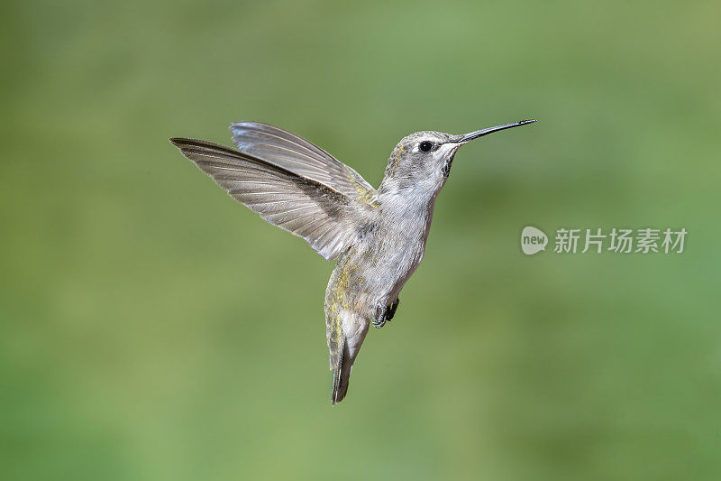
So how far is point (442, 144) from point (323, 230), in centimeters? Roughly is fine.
3 cm.

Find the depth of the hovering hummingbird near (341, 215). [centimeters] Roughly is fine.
21 cm.

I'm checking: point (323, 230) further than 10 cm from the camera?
Yes.

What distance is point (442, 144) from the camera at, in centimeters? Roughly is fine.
20 cm.

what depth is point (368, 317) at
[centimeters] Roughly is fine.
22 cm.

